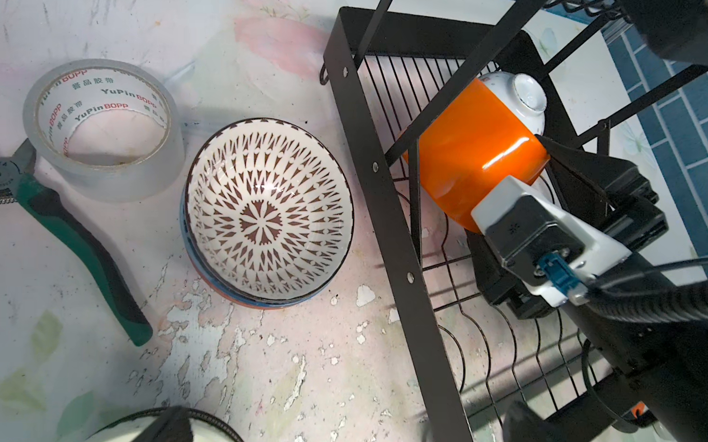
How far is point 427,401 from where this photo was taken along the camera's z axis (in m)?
0.261

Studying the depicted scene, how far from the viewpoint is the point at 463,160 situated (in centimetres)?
25.7

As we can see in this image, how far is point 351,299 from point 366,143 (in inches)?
5.34

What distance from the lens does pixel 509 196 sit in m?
0.173

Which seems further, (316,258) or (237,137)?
(316,258)

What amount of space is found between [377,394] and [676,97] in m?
0.786

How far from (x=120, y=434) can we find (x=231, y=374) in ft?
0.331

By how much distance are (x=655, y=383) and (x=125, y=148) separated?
0.399 meters

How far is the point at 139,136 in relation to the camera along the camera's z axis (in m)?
0.274

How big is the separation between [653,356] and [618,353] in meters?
0.015

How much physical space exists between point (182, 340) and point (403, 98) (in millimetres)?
343

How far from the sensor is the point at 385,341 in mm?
299

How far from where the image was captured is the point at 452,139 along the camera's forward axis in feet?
0.857

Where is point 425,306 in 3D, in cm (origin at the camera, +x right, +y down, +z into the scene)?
(5.5, 6.3, 24.9)

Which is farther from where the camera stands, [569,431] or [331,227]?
[569,431]

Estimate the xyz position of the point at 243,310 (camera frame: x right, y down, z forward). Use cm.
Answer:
(-9.3, 7.0, 26.1)

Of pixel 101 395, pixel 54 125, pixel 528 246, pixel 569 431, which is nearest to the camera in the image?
pixel 528 246

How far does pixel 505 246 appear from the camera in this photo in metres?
0.169

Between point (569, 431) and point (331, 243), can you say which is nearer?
point (331, 243)

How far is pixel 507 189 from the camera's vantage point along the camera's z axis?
0.176 meters

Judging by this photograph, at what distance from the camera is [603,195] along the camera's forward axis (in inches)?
8.37

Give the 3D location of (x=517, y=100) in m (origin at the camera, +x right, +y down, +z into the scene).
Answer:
(0.177, -0.121, 0.359)

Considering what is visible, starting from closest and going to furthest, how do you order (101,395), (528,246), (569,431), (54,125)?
1. (528,246)
2. (101,395)
3. (54,125)
4. (569,431)
